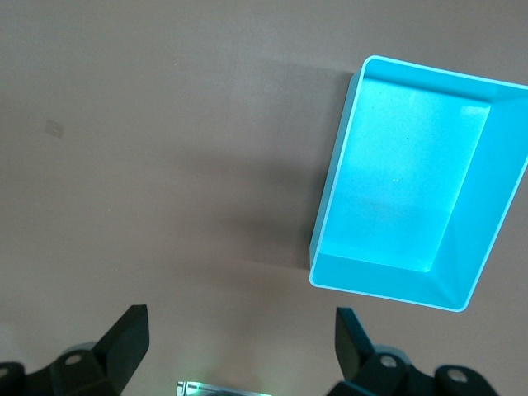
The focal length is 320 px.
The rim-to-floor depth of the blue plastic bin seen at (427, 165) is 0.097 m.
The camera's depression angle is 74°.
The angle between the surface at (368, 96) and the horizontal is 1°.
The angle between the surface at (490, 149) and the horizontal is 88°.
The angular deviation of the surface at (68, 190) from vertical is 90°.
